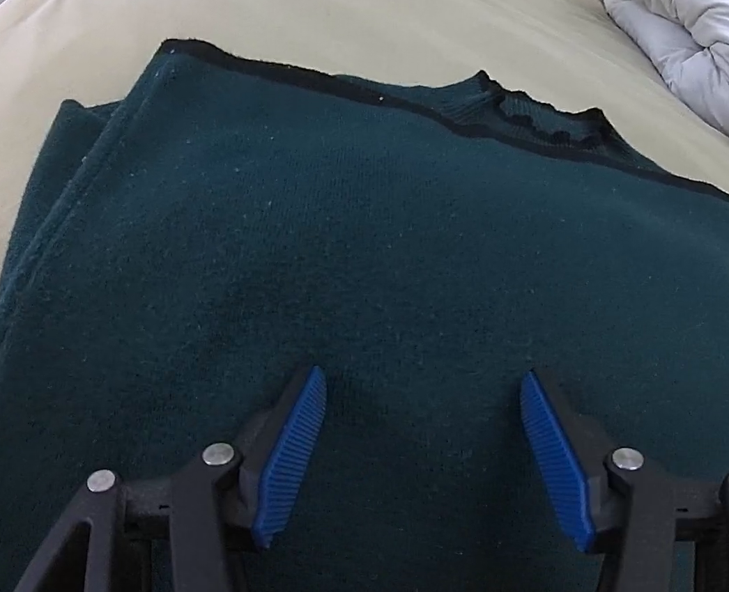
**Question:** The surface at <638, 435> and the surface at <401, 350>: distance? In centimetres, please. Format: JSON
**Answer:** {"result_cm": 9.1}

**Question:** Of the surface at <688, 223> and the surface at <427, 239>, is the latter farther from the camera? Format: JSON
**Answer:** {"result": false}

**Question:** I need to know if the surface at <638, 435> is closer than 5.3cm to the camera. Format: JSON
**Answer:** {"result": false}

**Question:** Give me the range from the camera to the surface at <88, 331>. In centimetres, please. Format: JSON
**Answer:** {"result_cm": 10.5}

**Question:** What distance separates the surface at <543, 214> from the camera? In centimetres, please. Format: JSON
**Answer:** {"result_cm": 16.3}

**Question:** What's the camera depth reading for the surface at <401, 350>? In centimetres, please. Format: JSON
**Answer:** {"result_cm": 12.2}

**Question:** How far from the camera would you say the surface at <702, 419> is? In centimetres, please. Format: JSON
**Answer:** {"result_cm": 13.0}

